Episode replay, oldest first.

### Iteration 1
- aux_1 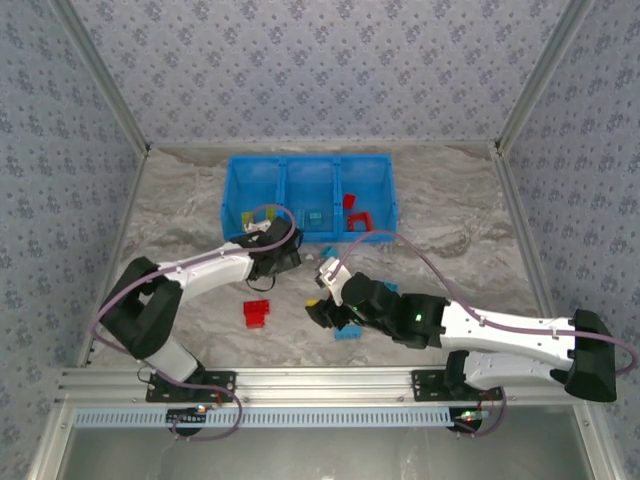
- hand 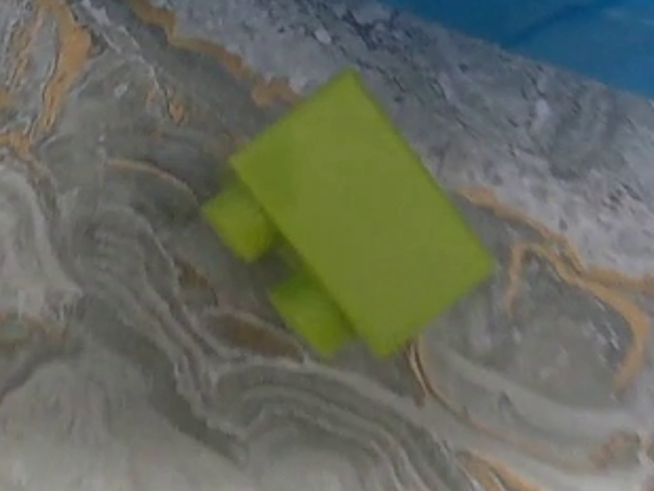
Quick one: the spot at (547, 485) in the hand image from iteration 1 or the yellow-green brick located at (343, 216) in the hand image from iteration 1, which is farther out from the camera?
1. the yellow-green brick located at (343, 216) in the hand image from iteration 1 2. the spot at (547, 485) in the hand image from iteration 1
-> 2
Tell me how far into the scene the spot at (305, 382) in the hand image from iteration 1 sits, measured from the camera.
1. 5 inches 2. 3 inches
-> 1

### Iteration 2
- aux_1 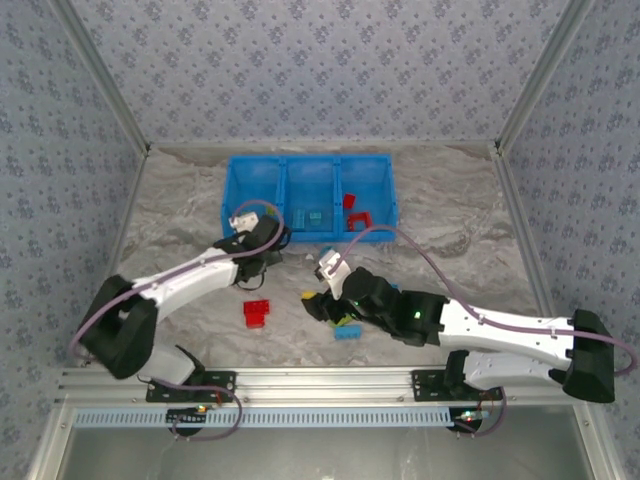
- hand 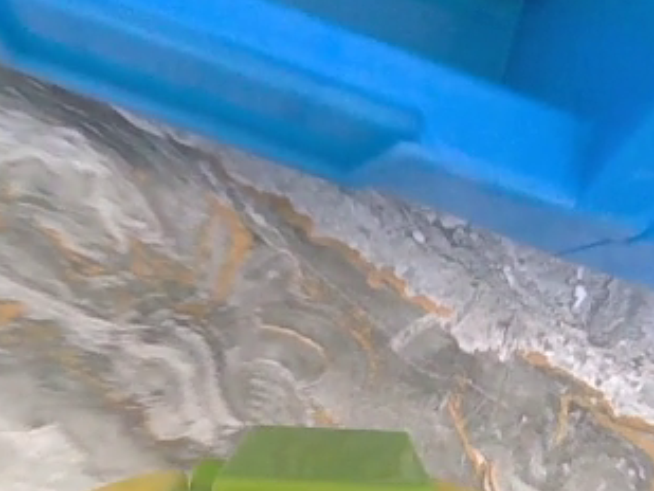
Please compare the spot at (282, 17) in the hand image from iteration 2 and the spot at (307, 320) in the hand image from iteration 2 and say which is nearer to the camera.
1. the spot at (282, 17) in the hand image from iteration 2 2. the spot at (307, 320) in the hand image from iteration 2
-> 1
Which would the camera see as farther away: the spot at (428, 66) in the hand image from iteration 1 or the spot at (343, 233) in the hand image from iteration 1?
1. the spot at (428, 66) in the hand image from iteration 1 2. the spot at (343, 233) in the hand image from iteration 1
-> 1
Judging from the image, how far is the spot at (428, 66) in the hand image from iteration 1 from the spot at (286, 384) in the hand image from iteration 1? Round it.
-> 2 inches.
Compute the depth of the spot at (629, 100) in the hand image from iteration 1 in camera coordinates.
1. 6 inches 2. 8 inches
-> 1
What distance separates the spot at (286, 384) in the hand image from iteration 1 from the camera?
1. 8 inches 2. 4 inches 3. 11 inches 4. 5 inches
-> 4
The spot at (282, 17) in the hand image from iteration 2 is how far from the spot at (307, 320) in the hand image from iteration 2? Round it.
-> 3 inches.
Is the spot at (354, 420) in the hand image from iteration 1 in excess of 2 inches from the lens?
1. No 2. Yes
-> 2
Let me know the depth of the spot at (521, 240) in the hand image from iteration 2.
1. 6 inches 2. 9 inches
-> 1
